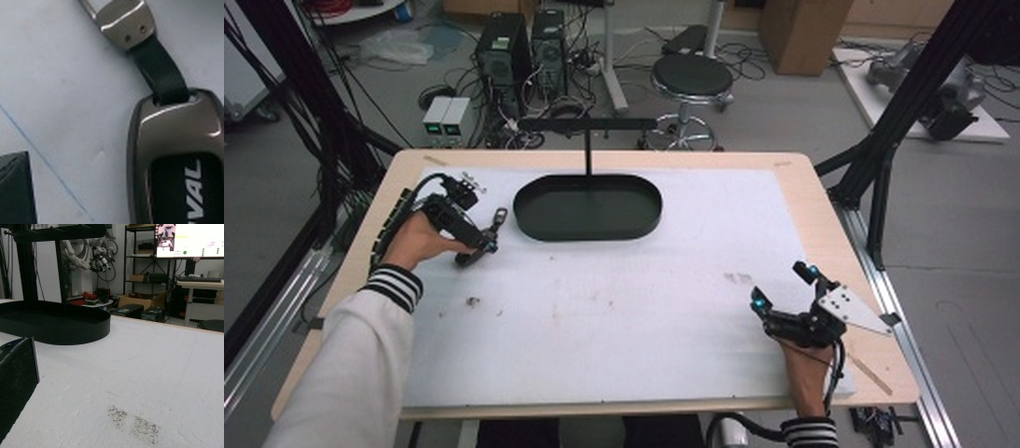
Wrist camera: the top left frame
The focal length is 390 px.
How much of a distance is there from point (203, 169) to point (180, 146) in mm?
11

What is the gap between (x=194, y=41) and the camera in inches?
6.05

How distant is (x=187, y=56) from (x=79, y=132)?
0.05m

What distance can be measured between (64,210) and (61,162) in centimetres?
1.9

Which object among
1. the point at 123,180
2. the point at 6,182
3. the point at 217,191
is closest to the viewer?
the point at 6,182

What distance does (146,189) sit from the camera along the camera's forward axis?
0.13 meters

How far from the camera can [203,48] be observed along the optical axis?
15.2 cm

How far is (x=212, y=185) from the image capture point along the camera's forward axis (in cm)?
12.5

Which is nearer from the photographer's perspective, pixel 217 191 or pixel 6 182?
pixel 6 182

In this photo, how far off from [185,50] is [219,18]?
0.062 feet

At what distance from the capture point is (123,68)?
0.16m

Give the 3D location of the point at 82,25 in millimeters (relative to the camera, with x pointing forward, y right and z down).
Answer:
(166, -11, -35)

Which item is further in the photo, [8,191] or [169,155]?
[169,155]

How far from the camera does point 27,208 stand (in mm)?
96

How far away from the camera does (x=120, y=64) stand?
159 millimetres

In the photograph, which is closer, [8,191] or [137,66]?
[8,191]

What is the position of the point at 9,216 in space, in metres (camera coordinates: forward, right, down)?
(0.087, -0.022, 0.023)

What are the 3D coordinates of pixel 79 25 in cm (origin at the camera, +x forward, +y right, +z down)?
(16.6, -1.2, -3.5)

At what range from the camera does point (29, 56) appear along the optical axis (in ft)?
0.55

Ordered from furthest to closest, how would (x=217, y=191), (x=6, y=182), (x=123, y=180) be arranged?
(x=123, y=180) > (x=217, y=191) > (x=6, y=182)

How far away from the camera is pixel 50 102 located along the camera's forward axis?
16.2 centimetres

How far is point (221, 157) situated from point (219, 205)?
16mm
